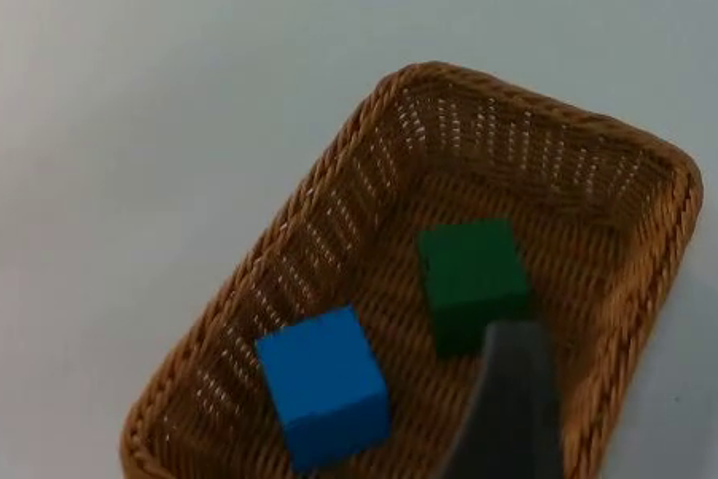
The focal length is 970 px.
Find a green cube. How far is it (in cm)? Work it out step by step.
Pixel: (472, 282)
Edge pixels: (426, 295), (528, 275)
Size in the image = sqrt((528 - 426)^2 + (295 - 275)^2) = 104 px
Real size: about 5.2 cm
Distance = focal length * real size / size in the image = 970 * 5.2 / 104 = 48.5 cm
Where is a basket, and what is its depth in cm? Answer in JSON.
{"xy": [643, 242], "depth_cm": 53.6}
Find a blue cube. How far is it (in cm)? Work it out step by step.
Pixel: (322, 385)
Edge pixels: (274, 406), (382, 370)
Size in the image = sqrt((382 - 274)^2 + (406 - 370)^2) = 114 px
Real size: about 5.1 cm
Distance = focal length * real size / size in the image = 970 * 5.1 / 114 = 43.4 cm
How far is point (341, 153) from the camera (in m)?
0.54
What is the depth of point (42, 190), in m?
0.61
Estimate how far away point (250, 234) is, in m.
0.58
